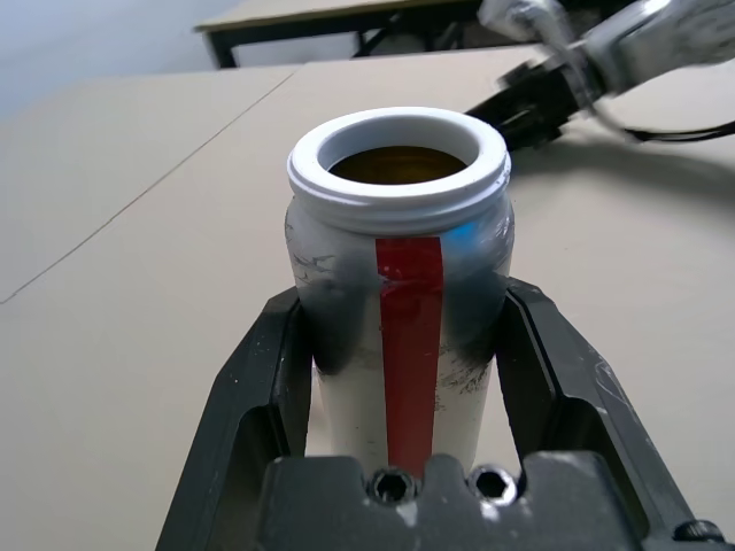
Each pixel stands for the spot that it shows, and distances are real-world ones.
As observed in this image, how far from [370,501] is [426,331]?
0.137 ft

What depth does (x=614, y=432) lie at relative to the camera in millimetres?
74

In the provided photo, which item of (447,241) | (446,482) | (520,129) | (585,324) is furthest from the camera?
(520,129)

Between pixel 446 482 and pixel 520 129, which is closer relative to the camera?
pixel 446 482

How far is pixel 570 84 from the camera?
35.6cm

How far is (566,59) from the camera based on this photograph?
0.350m

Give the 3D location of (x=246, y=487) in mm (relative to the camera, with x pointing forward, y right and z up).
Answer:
(76, -20, -35)

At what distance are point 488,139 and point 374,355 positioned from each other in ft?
0.169

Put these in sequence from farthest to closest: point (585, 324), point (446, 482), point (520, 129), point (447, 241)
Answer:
point (520, 129) > point (585, 324) > point (447, 241) > point (446, 482)

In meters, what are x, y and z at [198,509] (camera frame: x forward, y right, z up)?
(0.066, -0.024, -0.034)

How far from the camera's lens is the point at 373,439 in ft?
0.385

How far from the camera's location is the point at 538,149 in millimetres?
420

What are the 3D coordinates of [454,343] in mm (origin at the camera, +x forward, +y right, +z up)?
(100, 19, -14)

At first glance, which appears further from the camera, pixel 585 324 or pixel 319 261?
pixel 585 324

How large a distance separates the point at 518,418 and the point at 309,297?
0.053 meters

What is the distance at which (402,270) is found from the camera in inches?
3.43

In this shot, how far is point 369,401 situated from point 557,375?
4.5 centimetres

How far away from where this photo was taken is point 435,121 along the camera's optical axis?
103 millimetres

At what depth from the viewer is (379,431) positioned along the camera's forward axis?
115mm

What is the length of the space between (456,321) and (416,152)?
0.133ft

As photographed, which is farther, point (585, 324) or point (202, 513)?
point (585, 324)

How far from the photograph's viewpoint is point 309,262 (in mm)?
95
